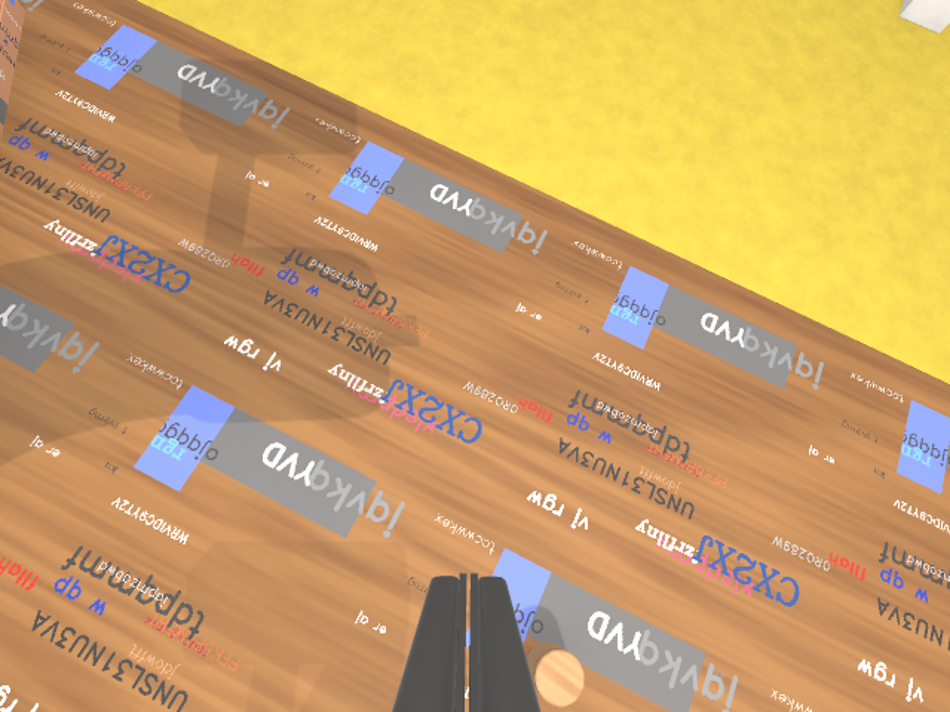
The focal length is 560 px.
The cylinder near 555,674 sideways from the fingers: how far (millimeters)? 31 to the right
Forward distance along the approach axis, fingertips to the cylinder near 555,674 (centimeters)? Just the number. 7.0
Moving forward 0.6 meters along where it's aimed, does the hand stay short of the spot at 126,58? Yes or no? no
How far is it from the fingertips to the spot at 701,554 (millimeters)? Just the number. 176
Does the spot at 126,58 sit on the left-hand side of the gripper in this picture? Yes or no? yes
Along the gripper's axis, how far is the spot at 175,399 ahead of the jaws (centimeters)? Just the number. 13.9
